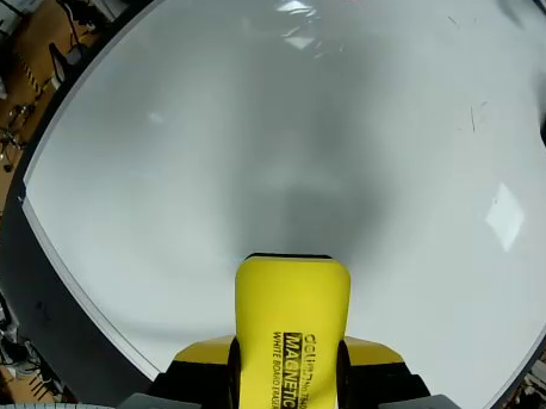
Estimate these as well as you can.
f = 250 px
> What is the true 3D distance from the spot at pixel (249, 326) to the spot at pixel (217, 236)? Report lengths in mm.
81mm.
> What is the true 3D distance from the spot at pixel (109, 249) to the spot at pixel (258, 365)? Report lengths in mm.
151mm.
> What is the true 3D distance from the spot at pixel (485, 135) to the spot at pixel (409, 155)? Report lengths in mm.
89mm.
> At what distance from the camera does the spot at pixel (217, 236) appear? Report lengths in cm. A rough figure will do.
16cm.
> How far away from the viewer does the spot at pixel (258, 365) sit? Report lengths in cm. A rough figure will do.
9cm.
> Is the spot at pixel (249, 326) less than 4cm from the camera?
No.
